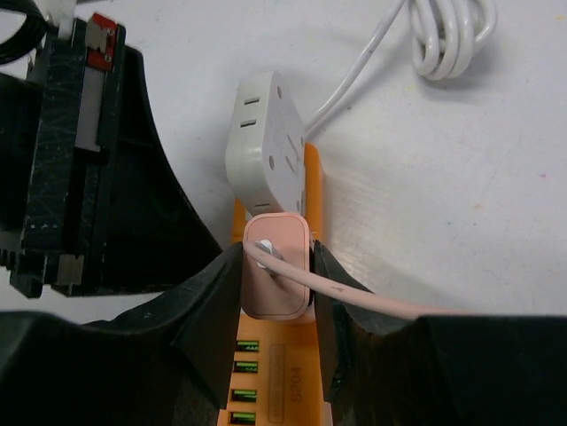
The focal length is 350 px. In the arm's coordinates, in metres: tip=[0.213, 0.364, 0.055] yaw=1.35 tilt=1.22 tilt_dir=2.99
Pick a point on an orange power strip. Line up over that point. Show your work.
Orange power strip: at (276, 388)
Where the gripper would land: (278, 254)
Gap right in the image ≈ -0.006 m
Gap up in the image ≈ -0.055 m
Image right, in the arm's axes = (cos(yaw), sin(yaw)) = (cos(1.35), sin(1.35)) = (0.219, 0.976)
Image up, in the arm's axes = (-sin(yaw), cos(yaw)) = (-0.976, 0.219)
Move = gap right * image right + gap up * image up = -0.006 * (0.219, 0.976) + (-0.055) * (-0.976, 0.219) = (0.052, -0.018) m
Goal = tip + move = (0.213, 0.364) + (0.052, -0.018) = (0.265, 0.346) m
Distance to move = sqrt(0.052^2 + (-0.018)^2) = 0.055 m
Lined up before the move (within 0.02 m)? 0.055 >= 0.02, so no
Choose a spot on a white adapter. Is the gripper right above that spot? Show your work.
White adapter: at (267, 141)
Where the gripper would land: (278, 254)
Gap right in the image ≈ 0.002 m
Gap up in the image ≈ 0.040 m
Image right, in the arm's axes = (cos(yaw), sin(yaw)) = (cos(1.35), sin(1.35)) = (0.219, 0.976)
Image up, in the arm's axes = (-sin(yaw), cos(yaw)) = (-0.976, 0.219)
Move = gap right * image right + gap up * image up = 0.002 * (0.219, 0.976) + 0.040 * (-0.976, 0.219) = (-0.039, 0.011) m
Goal = tip + move = (0.213, 0.364) + (-0.039, 0.011) = (0.174, 0.375) m
Distance to move = sqrt((-0.039)^2 + 0.011^2) = 0.041 m
Lined up (within 0.02 m)? 0.041 >= 0.02, so no
